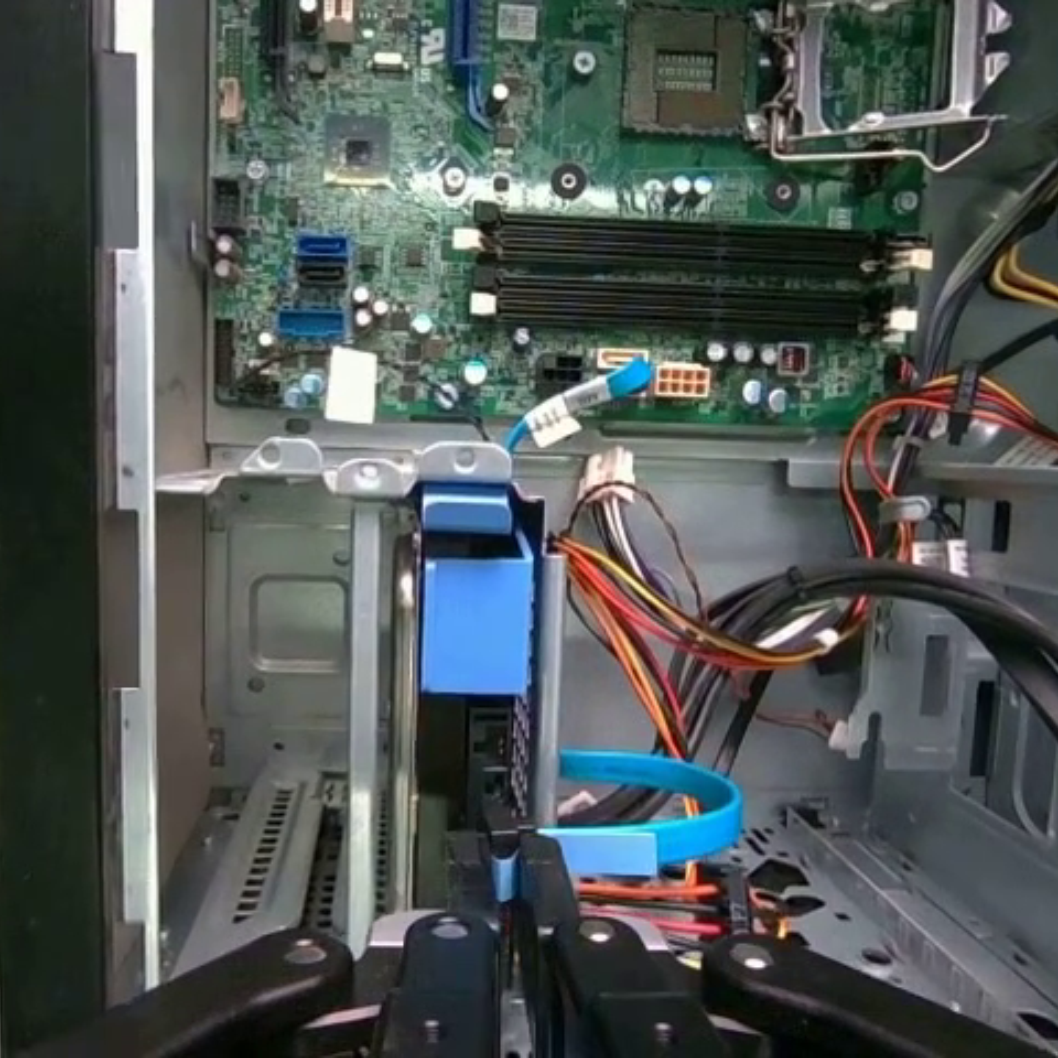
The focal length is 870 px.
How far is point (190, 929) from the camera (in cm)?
21.8
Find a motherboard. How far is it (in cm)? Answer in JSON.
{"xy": [505, 197], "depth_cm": 29.8}
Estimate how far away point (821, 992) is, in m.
0.100
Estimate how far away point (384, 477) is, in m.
0.163
